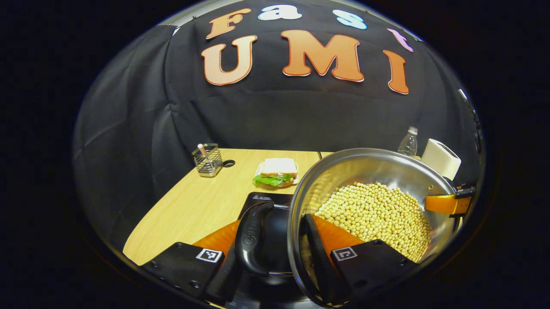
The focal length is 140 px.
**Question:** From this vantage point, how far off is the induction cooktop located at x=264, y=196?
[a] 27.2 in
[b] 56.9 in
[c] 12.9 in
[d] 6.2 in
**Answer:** c

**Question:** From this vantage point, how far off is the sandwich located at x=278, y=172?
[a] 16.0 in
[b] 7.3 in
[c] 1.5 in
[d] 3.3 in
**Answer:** a

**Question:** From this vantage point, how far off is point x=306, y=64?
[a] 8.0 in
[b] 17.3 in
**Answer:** b

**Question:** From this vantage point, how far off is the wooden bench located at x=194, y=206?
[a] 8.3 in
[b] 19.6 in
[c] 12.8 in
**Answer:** c

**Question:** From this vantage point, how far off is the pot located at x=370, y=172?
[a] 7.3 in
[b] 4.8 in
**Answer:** a

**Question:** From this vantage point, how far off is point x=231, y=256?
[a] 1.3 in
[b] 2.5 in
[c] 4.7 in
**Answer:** b

